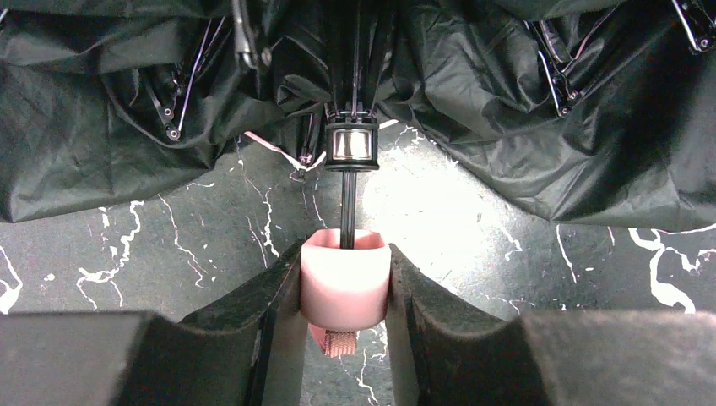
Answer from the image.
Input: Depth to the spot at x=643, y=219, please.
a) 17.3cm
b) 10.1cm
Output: a
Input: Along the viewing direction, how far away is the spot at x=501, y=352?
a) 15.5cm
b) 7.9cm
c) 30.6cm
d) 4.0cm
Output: d
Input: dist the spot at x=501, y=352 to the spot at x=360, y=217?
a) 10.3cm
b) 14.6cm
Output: b
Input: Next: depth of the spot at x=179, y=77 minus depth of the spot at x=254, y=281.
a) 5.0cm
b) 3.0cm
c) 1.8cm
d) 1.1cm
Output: a
